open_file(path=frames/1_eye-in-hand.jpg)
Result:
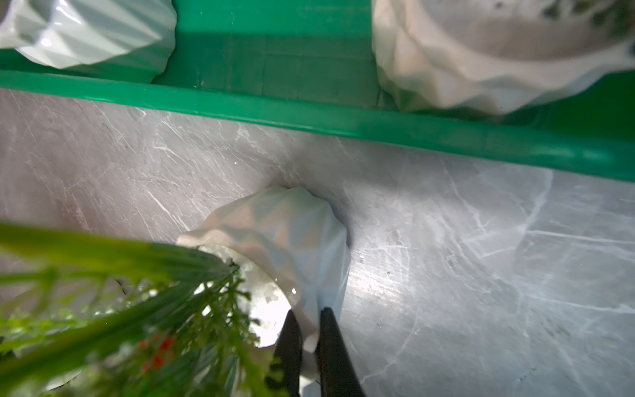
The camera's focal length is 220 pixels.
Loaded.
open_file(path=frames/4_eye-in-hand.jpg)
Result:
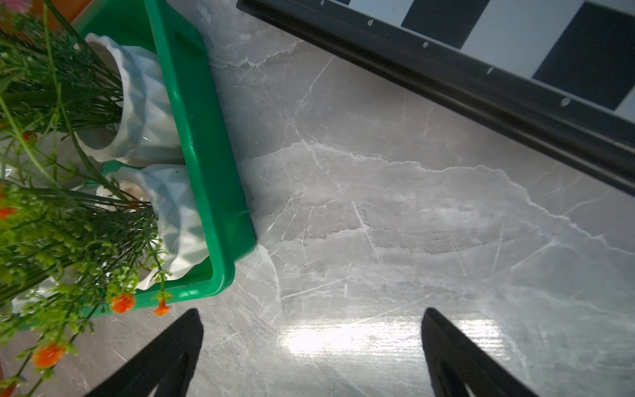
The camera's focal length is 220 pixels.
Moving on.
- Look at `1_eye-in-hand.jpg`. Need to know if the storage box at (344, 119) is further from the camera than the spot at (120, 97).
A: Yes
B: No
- B
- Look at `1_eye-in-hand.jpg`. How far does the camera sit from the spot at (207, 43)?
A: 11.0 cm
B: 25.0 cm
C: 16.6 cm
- C
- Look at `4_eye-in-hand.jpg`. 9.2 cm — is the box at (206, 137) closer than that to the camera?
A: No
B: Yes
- A
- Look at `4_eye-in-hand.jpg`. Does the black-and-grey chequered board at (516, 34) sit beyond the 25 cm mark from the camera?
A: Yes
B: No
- B
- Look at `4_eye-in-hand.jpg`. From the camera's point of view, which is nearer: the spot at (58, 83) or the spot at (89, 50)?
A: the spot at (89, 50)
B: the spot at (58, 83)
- B
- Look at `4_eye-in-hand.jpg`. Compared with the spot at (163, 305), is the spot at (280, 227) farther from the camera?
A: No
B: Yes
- B
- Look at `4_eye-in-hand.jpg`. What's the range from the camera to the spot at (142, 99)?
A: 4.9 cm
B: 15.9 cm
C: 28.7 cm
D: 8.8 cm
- B
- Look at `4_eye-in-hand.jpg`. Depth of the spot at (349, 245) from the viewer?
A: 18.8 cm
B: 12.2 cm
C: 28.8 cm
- A
